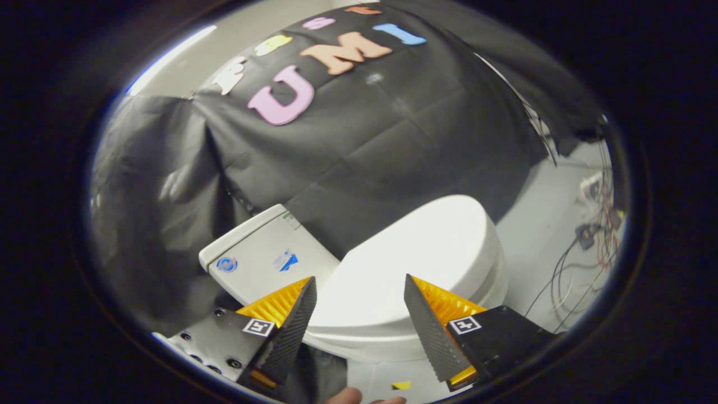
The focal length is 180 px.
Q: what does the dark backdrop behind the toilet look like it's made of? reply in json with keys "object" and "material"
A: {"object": "dark backdrop", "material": "fabric"}
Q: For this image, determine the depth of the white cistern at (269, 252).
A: 16.2 in
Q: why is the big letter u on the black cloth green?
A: it's not green, the big u is a pinkish purple.
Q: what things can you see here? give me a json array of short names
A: ["toilet", "black cloth", "colourful letters", "gripper fingers", "cables", "blue stickers", "fingertips"]
